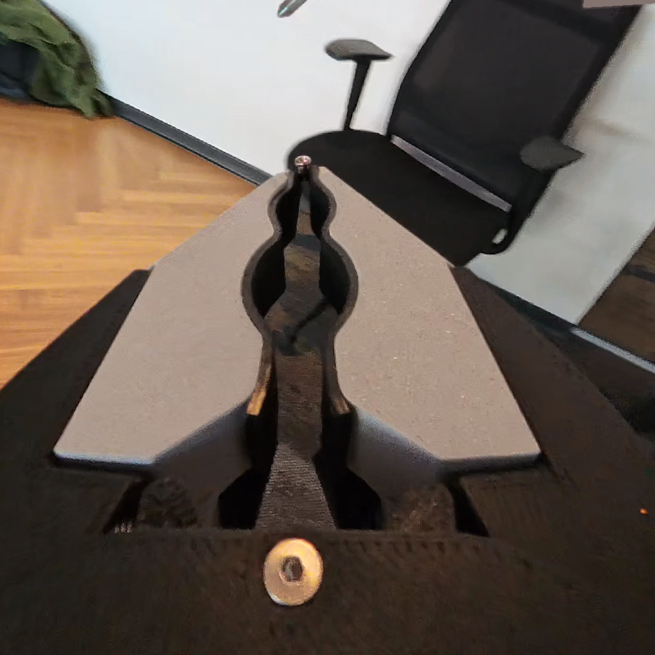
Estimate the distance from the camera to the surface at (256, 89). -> 5.4ft
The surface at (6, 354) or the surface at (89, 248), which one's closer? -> The surface at (6, 354)
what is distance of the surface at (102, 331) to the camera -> 0.3ft
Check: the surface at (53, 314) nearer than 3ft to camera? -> No
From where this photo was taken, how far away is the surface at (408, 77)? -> 4.4ft
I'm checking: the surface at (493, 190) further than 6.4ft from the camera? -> No
